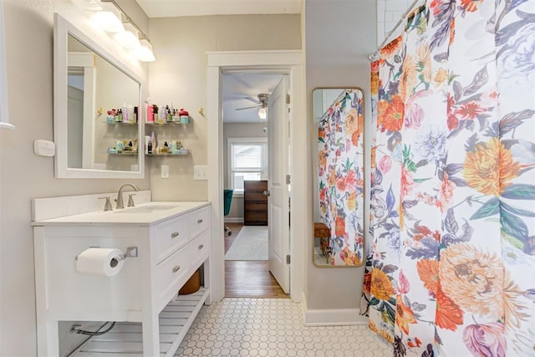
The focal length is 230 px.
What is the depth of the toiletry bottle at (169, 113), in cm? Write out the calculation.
Endpoints: (168, 105), (169, 122)
Real size ≈ 14.7 cm
Apparent size = √((169 - 168)² + (122 - 105)²) = 17 px
Distance from the camera = focal length · real size / apparent size = 230 · 14.7 / 17 = 198.9 cm
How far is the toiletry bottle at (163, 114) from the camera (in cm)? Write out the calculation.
Endpoints: (162, 106), (164, 123)
Real size ≈ 15.2 cm
Apparent size = √((164 - 162)² + (123 - 106)²) = 17 px
Distance from the camera = focal length · real size / apparent size = 230 · 15.2 / 17 = 205.6 cm
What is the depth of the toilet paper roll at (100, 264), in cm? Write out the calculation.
Endpoints: (75, 260), (124, 262)
Real size ≈ 20.6 cm
Apparent size = √((124 - 75)² + (262 - 260)²) = 49 px
Distance from the camera = focal length · real size / apparent size = 230 · 20.6 / 49 = 96.7 cm
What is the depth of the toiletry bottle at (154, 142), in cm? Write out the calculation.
Endpoints: (153, 131), (155, 153)
Real size ≈ 18.9 cm
Apparent size = √((155 - 153)² + (153 - 131)²) = 22 px
Distance from the camera = focal length · real size / apparent size = 230 · 18.9 / 22 = 197.6 cm
